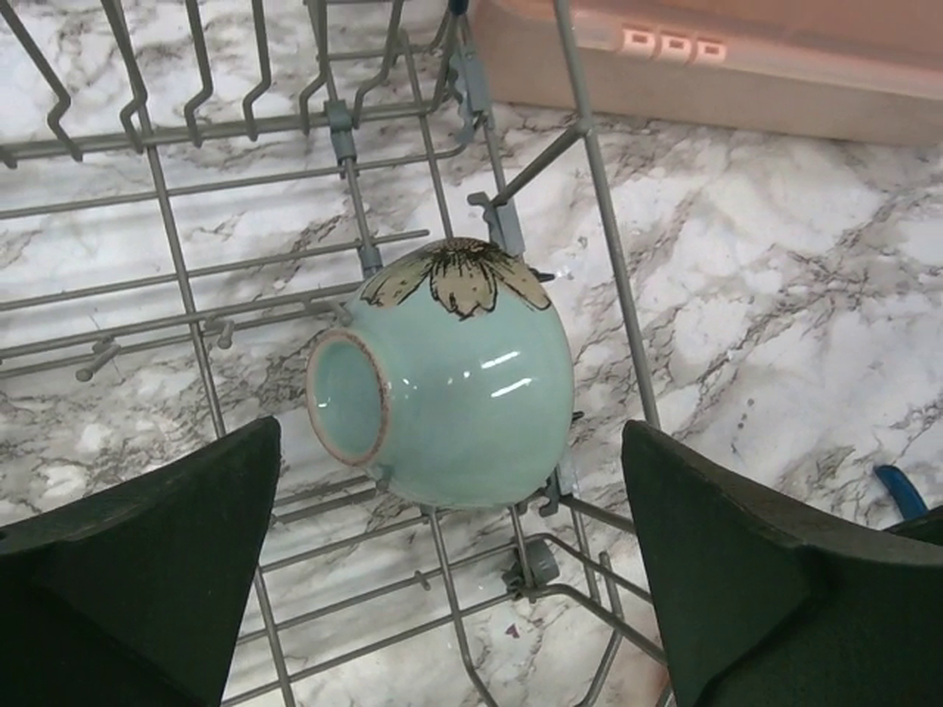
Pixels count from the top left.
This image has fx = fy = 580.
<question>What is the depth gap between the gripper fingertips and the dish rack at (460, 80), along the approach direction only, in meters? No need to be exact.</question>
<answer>Approx. 0.19 m</answer>
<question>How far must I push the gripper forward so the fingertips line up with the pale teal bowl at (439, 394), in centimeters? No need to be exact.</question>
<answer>Approx. 4 cm</answer>
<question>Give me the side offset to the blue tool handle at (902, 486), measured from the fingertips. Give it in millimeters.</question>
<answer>Right: 326 mm</answer>
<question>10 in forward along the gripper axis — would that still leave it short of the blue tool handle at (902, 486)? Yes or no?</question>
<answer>No</answer>
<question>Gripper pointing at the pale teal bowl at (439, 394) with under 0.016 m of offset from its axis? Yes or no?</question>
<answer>No</answer>
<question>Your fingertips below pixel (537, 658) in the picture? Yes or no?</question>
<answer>No</answer>
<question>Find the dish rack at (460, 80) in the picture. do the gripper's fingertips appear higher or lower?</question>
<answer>Lower</answer>
